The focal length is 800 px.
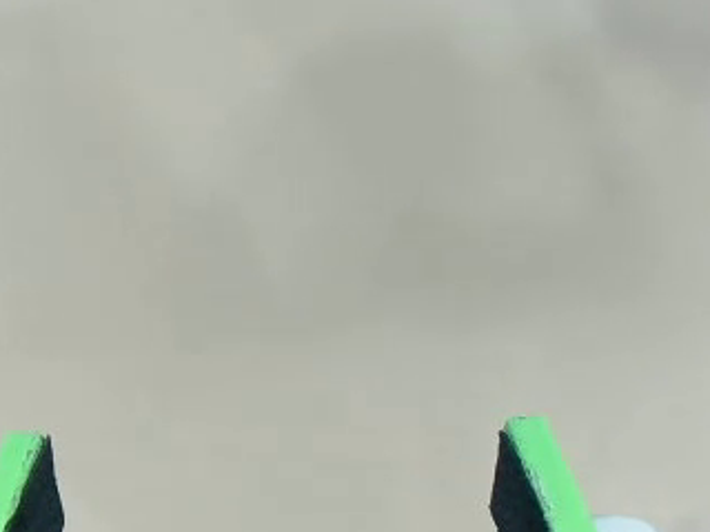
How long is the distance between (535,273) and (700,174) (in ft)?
0.381

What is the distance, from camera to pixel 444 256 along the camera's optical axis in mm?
341

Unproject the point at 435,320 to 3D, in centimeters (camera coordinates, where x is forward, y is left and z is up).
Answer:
(32.5, -3.3, -2.2)

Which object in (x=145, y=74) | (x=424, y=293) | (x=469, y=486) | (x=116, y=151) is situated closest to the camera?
(x=469, y=486)

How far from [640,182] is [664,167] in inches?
0.81

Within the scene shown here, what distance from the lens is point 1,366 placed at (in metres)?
0.296

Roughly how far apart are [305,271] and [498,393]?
0.093m

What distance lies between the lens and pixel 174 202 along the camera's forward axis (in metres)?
0.344

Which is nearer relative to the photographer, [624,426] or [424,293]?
[624,426]

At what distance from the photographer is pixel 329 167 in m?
0.361

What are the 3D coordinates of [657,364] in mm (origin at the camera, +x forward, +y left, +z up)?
(323, -128, -42)

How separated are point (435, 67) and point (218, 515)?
24.5cm

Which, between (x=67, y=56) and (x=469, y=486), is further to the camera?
(x=67, y=56)

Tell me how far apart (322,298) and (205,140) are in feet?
0.321

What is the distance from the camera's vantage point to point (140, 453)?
28.4 centimetres

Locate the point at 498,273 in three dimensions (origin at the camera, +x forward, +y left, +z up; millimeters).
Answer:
(340, -61, -4)

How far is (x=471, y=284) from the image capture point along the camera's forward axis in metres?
0.335

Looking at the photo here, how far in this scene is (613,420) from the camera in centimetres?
30.7

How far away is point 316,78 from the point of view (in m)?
0.389

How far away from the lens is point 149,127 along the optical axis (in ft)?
1.199

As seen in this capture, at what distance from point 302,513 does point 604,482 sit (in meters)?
0.116

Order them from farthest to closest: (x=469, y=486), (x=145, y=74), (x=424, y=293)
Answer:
(x=145, y=74), (x=424, y=293), (x=469, y=486)

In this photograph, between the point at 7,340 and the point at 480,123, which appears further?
the point at 480,123
